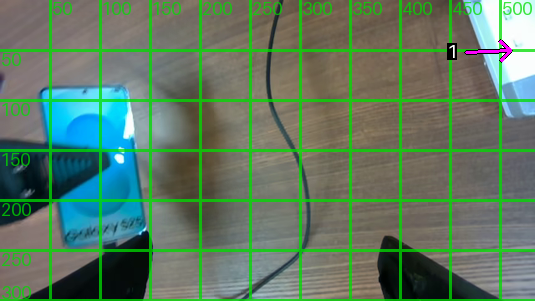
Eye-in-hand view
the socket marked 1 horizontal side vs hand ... right
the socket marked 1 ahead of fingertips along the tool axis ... 153 millimetres
